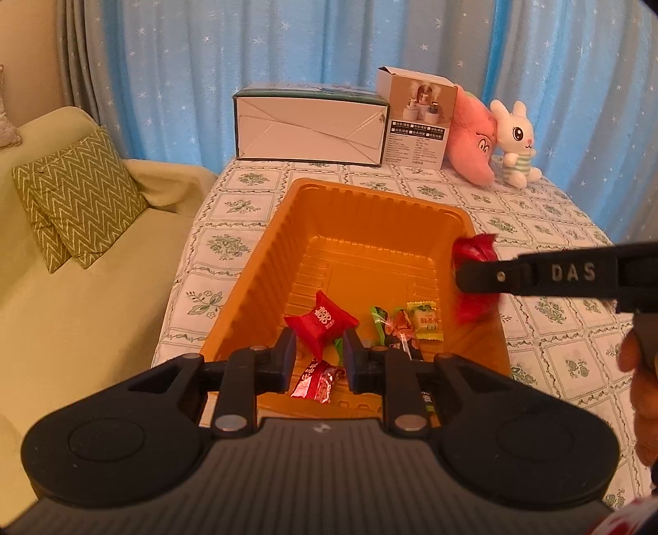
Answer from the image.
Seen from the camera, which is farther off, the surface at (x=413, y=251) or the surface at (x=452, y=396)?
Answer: The surface at (x=413, y=251) is further.
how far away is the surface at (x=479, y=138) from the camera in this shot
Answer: Its depth is about 53.4 cm.
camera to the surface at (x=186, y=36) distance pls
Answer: 73.1 cm or so.
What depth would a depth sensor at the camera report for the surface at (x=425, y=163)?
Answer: Close to 56.8 cm.
